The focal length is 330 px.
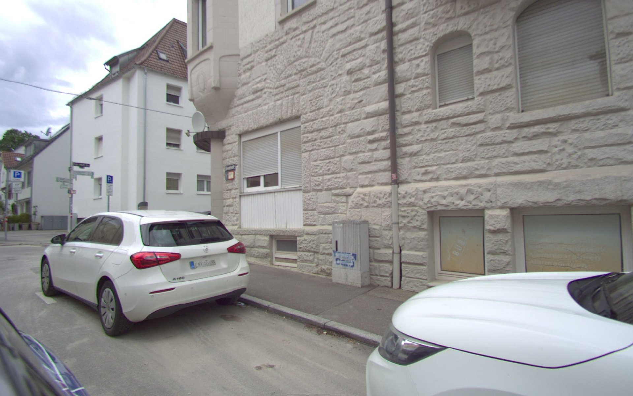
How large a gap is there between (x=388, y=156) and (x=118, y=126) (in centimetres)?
2082

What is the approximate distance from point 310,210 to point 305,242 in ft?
2.10

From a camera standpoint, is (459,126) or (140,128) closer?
(459,126)

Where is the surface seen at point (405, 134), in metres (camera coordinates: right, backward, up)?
(1.57, -5.50, 1.02)

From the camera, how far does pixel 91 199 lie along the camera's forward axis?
22.9 meters

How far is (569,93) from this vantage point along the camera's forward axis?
4271mm

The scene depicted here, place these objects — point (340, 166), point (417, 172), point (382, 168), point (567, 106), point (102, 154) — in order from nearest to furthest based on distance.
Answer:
1. point (567, 106)
2. point (417, 172)
3. point (382, 168)
4. point (340, 166)
5. point (102, 154)

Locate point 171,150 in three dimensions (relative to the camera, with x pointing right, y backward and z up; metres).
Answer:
(-9.03, -21.15, 2.90)

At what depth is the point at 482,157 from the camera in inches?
187

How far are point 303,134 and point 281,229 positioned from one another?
6.95 feet

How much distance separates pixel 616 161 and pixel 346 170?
3760 mm

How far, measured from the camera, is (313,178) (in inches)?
269

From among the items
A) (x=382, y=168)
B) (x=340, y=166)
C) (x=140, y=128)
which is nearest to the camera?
(x=382, y=168)

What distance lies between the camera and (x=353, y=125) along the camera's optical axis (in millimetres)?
6203

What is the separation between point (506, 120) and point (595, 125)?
37.6 inches

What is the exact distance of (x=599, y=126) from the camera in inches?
155

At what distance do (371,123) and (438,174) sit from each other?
156cm

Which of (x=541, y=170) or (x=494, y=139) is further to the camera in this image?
(x=494, y=139)

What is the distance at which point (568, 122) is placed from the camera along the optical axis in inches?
161

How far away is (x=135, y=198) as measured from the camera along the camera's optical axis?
1931 cm

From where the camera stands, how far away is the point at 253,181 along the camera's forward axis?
8.90m

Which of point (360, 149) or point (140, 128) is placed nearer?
point (360, 149)

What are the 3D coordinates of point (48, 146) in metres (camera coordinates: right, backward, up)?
(-25.64, -32.12, 4.83)
